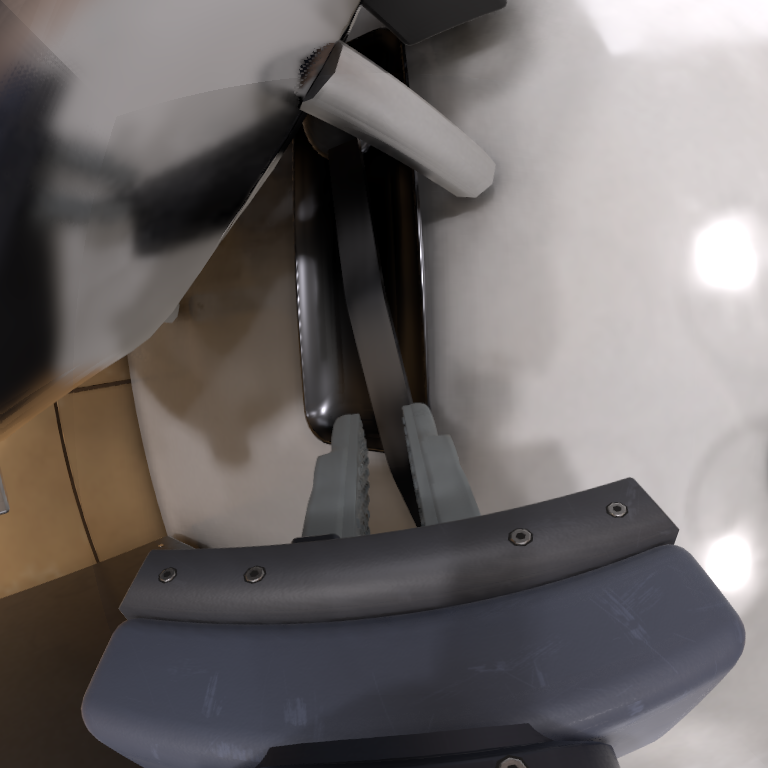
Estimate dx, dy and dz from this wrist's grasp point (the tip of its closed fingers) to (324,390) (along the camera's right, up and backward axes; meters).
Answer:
(-0.036, 0.015, -0.072)

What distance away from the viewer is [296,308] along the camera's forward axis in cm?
24.8

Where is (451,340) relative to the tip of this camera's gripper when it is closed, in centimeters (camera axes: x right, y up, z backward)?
(3.3, 4.1, -3.1)

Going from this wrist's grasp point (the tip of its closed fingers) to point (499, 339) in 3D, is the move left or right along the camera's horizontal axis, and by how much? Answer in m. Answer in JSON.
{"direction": "right", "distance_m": 0.054}

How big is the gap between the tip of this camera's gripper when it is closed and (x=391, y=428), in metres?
0.019

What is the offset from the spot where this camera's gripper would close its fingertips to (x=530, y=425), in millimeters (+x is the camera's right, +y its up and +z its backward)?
(69, 0, -14)

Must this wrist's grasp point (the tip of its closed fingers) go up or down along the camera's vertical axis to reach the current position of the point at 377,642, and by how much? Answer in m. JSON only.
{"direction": "down", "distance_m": 0.019}

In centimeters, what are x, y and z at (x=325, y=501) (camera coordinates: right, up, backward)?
(-1.6, -3.3, -10.6)

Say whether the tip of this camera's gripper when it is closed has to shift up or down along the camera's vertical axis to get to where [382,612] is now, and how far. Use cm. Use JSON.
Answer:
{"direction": "down", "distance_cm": 1.8}

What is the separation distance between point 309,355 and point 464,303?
9.6 cm

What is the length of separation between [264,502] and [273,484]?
0.080 ft

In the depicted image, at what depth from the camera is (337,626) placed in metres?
0.054

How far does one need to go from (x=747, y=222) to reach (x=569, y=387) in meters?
0.114

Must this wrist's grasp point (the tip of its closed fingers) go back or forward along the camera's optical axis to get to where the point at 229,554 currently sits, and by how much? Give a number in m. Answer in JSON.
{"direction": "back", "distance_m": 0.090}

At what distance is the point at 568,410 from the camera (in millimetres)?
166

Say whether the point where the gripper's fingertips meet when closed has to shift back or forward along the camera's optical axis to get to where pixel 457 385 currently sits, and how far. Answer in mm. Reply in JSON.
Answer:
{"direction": "forward", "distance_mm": 32}

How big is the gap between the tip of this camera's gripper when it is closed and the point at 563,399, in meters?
0.082

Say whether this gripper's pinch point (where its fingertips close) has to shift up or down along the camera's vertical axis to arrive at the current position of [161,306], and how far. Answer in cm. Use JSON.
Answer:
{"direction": "up", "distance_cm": 4.6}

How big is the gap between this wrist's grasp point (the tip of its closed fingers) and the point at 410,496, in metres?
0.050

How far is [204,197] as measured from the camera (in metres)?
0.087
